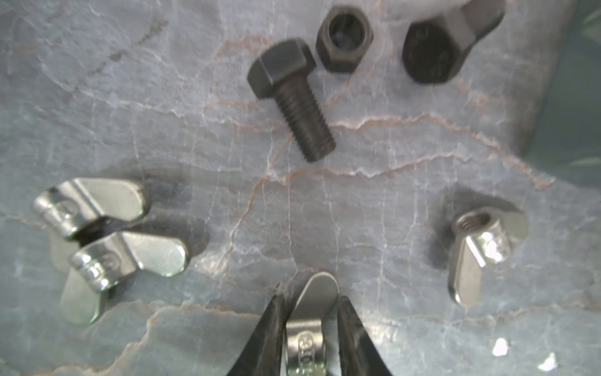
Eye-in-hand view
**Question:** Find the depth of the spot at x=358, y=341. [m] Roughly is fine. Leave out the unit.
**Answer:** 0.07

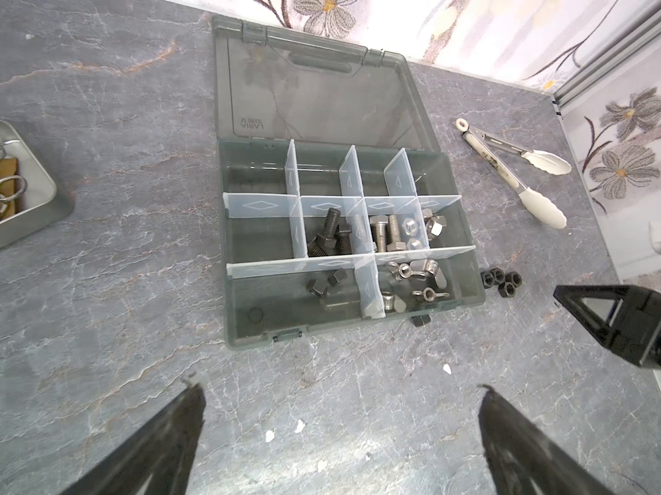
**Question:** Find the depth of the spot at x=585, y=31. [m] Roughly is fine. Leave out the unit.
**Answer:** 0.52

